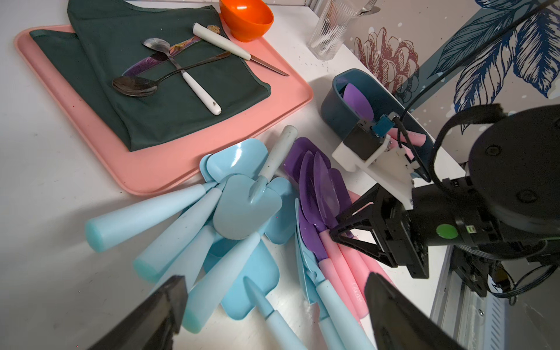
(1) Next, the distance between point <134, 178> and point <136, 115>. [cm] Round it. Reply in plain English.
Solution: The estimated distance from point <136, 115> to point <134, 178> is 8 cm.
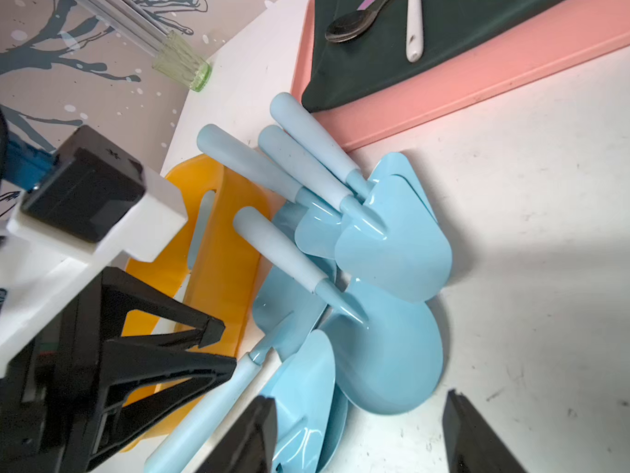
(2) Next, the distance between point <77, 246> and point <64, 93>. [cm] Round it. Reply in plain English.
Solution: The estimated distance from point <64, 93> to point <77, 246> is 64 cm.
